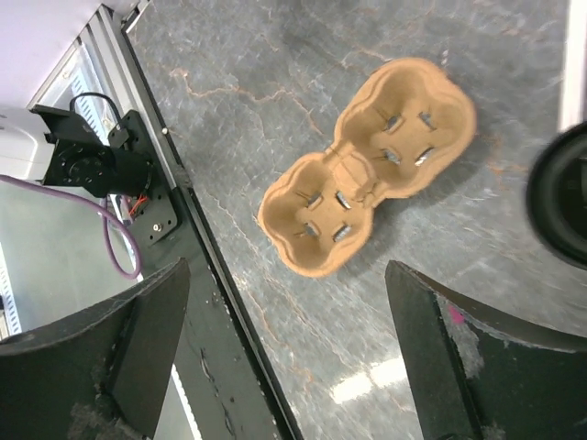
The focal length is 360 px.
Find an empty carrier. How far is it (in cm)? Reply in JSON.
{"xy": [367, 165], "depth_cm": 31.7}
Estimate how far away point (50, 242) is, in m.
0.632
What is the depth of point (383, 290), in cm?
34.6
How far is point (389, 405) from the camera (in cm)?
33.9
